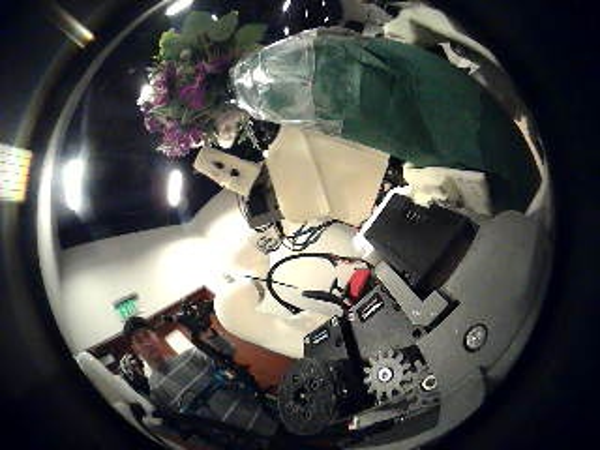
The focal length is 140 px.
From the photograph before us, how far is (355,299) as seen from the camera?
55.00 inches

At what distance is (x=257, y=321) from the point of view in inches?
11.77

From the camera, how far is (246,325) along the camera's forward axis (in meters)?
0.29

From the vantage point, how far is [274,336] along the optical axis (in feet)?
0.92

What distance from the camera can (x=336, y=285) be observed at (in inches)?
73.58

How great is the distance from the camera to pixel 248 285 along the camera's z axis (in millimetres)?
364

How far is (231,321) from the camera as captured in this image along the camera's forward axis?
294 millimetres

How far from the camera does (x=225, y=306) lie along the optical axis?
306 millimetres

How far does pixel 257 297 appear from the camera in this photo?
1.167 feet
